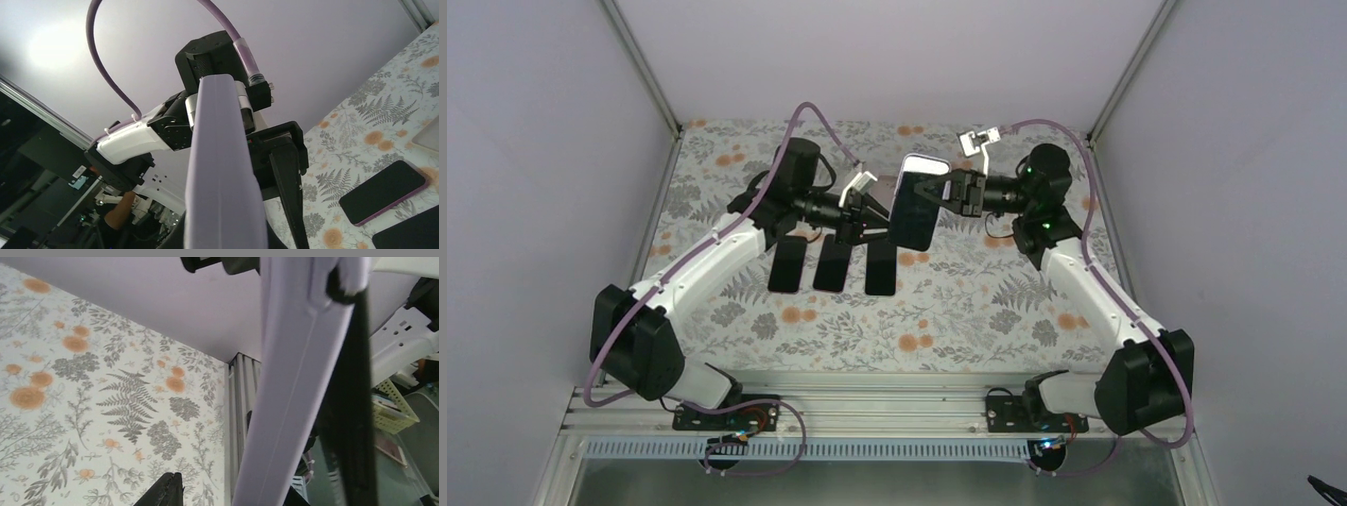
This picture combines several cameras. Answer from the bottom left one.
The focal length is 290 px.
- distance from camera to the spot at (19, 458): 34.3 cm
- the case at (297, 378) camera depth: 5.3 cm
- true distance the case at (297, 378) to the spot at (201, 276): 63.9 cm
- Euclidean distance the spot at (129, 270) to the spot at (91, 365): 25.9 cm
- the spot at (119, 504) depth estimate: 36.3 cm
